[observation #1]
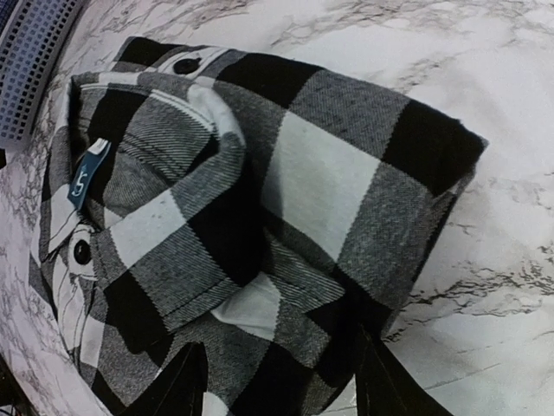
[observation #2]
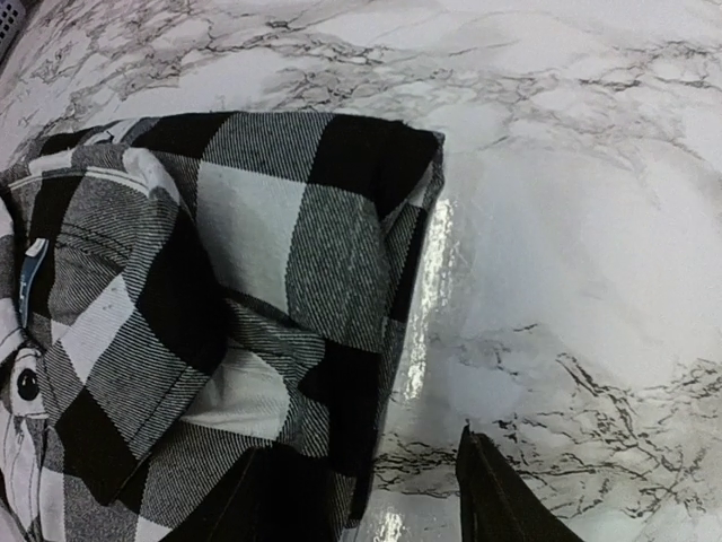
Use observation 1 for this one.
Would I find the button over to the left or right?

left

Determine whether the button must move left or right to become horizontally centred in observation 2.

right

